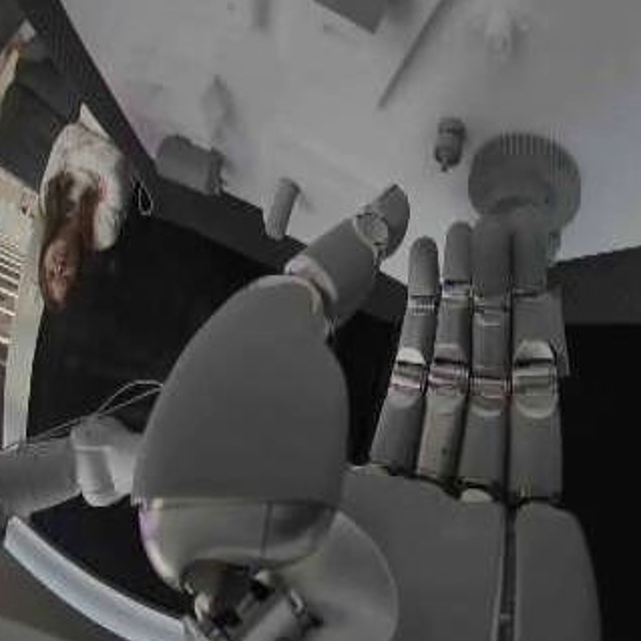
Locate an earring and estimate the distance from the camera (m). This photo doesn't show any earring.
